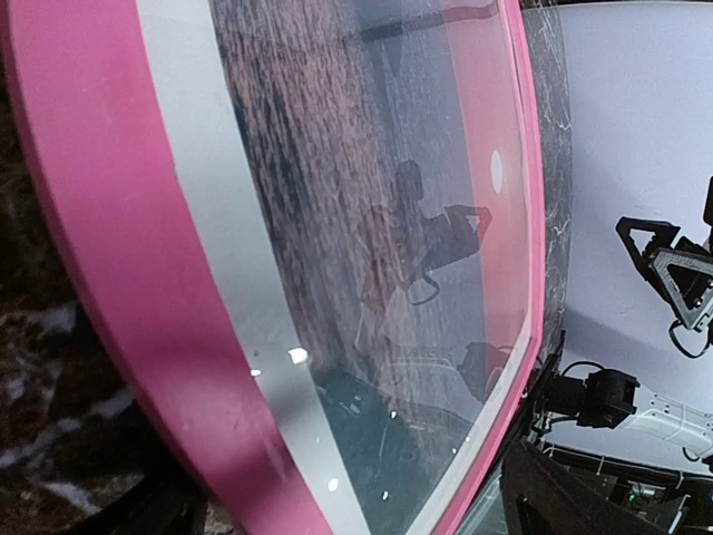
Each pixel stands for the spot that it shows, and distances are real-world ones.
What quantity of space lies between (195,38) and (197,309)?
0.06 m

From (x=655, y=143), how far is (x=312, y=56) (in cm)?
77.0

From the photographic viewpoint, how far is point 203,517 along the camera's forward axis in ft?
0.28

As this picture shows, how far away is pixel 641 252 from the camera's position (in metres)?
0.32

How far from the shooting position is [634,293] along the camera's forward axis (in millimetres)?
602

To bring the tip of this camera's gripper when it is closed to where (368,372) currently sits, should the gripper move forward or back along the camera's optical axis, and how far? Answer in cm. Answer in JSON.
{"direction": "forward", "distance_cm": 4.8}

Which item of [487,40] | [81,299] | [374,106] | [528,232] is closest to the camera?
[81,299]

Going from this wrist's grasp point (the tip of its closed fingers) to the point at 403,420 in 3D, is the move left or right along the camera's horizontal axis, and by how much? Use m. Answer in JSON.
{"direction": "right", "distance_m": 0.024}

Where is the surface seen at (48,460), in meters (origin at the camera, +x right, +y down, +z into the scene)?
(-0.069, 0.044, 0.062)

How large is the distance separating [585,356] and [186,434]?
820 mm

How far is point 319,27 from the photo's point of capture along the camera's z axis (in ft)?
0.35

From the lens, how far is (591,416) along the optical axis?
1.507ft

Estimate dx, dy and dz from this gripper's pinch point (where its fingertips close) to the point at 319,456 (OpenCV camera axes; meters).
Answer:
(-0.012, 0.011, 0.029)

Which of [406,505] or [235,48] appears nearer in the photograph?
[235,48]

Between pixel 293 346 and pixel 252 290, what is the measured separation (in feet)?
0.08

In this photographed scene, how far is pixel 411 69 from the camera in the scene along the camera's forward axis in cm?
14.7

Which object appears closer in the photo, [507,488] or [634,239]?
[507,488]

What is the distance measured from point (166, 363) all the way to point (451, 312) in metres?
0.15

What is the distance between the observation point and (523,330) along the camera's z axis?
1.026 feet

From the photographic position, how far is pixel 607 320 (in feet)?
2.11

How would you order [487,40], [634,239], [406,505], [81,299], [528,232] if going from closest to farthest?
[81,299]
[406,505]
[487,40]
[528,232]
[634,239]

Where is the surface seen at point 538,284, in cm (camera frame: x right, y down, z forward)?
(17.7, 1.5, 32.3)

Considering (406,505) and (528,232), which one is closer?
(406,505)

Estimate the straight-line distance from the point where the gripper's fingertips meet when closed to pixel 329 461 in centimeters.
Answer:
3.8

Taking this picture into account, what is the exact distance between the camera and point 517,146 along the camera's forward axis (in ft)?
0.86

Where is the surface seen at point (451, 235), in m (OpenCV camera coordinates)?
(0.052, -0.016, 0.185)

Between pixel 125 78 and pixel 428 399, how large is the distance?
0.594 ft
